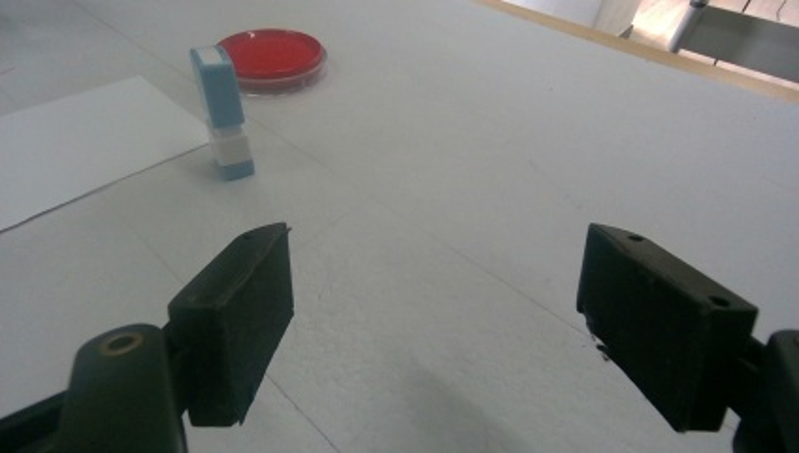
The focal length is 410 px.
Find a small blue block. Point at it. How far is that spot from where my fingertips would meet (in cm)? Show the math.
Where the fingertips would meet: pixel (431, 249), depth ≈ 11.2 cm
Small blue block: pixel (215, 74), depth ≈ 17.4 cm
Forward = object depth - fingertip depth = 17.4 - 11.2 = 6.2 cm
Right of the fingertips ≈ -8.7 cm
Down from the fingertips ≈ -7.1 cm
Distance = √(forward² + right² + down²) = √(6.2² + (-8.7)² + (-7.1)²) = 12.8 cm
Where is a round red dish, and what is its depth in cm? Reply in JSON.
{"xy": [276, 55], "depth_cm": 28.8}
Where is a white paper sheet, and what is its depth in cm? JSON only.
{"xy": [87, 138], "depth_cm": 22.9}
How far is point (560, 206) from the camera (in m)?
0.213
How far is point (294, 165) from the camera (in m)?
0.224
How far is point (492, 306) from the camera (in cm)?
16.7
